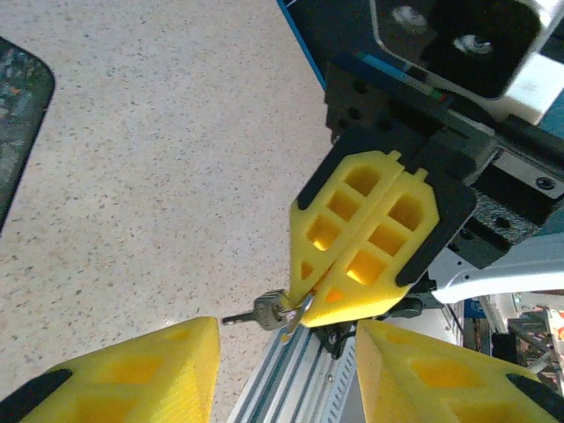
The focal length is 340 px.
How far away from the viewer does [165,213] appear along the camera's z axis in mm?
331

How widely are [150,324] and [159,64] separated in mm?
265

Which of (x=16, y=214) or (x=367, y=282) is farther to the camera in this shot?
(x=16, y=214)

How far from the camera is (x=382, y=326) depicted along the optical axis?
0.274 feet

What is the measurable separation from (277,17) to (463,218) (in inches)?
22.86

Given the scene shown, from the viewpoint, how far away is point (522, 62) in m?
0.084

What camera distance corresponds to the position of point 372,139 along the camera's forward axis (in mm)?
126

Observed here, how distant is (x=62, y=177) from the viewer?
26.7cm

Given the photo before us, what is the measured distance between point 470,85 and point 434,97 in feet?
0.093

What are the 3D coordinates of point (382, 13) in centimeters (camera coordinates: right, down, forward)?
(2.9, -5.7, 9.8)

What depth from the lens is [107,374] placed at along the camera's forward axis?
0.065 meters

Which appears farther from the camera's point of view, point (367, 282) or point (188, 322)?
point (367, 282)

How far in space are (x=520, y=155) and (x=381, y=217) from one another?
5.6 cm

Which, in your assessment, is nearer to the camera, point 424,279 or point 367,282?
point 367,282

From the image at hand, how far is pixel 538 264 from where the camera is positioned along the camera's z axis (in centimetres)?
35.9

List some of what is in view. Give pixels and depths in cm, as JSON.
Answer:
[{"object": "aluminium rail", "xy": [274, 379], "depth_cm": 39.2}, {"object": "key", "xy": [264, 312], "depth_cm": 13.6}]

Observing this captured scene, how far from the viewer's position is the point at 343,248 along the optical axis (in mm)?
119

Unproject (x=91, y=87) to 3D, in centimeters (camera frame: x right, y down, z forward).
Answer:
(-16.9, -11.0, 30.2)
